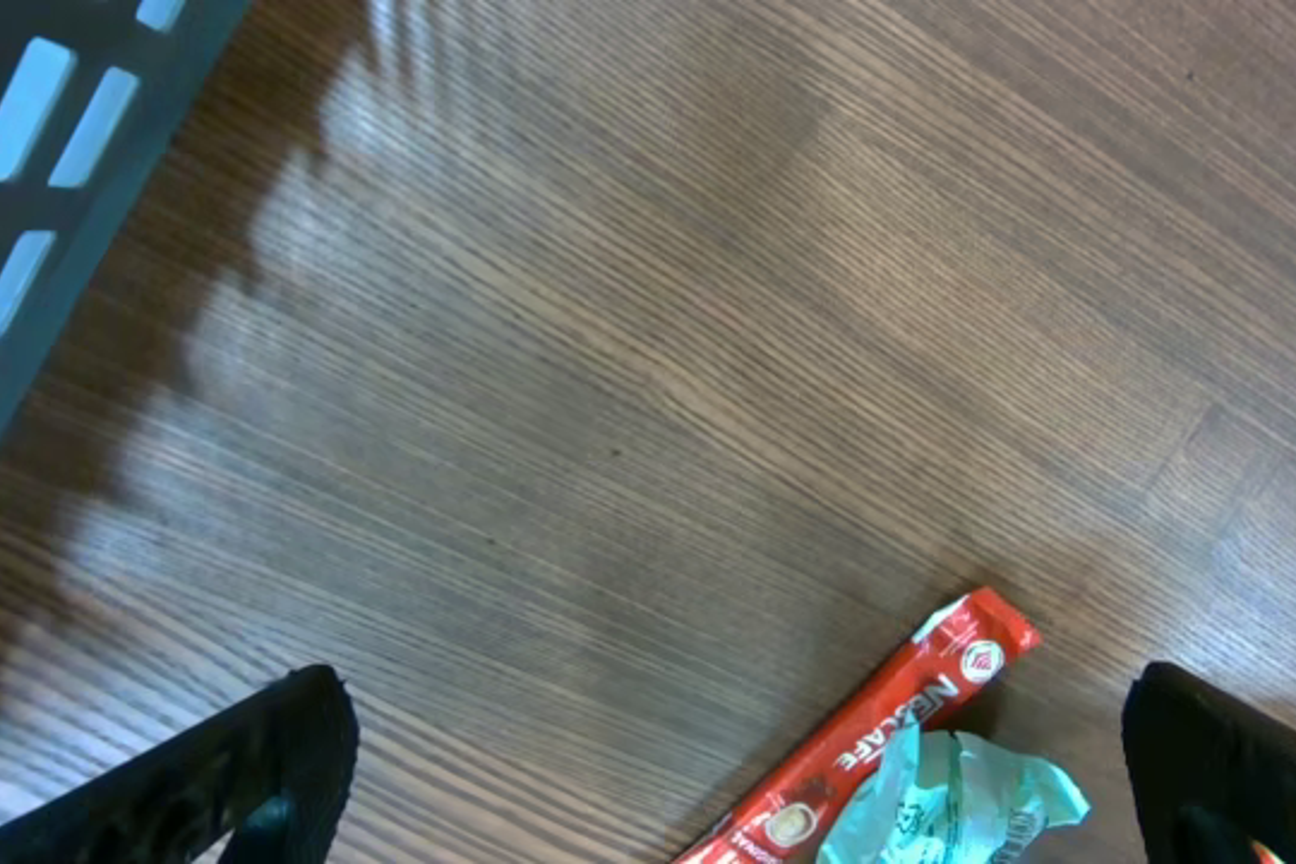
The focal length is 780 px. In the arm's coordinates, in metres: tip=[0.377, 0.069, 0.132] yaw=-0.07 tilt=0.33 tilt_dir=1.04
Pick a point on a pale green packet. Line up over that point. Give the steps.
Pale green packet: pixel (958, 802)
Where the gripper would land: (669, 467)
Gap right in the picture: about 0.077 m
Gap up in the picture: about -0.088 m
Picture right, in the arm's axes = (cos(yaw), sin(yaw)) = (cos(-0.07), sin(-0.07)) = (0.998, -0.070)
Picture up, in the arm's axes = (-sin(yaw), cos(yaw)) = (0.070, 0.998)
Move = gap right * picture right + gap up * picture up = 0.077 * (0.998, -0.070) + (-0.088) * (0.070, 0.998) = (0.071, -0.093) m
Target = tip + move = (0.377, 0.069) + (0.071, -0.093) = (0.448, -0.024) m
Length of the move = sqrt(0.071^2 + (-0.093)^2) = 0.117 m
Lined up before the move (within 0.02 m)? 0.117 >= 0.02, so no
